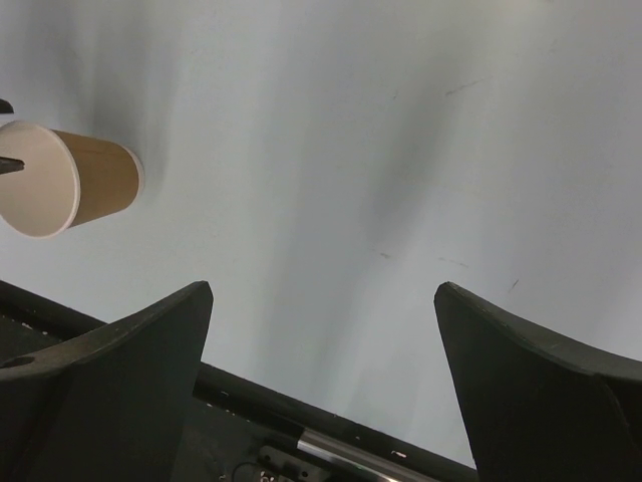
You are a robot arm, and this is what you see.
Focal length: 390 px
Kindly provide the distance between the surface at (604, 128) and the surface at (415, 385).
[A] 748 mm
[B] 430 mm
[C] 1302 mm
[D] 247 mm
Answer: D
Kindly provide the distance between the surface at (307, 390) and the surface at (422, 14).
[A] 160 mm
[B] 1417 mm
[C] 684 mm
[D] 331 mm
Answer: D
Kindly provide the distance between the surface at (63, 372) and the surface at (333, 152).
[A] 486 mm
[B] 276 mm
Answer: B
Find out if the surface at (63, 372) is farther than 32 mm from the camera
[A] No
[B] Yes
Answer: B
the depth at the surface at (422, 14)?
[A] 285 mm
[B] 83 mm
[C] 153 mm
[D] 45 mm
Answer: A
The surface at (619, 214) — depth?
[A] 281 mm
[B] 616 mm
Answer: A
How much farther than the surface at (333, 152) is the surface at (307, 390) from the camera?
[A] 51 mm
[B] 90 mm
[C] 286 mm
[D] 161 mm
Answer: A
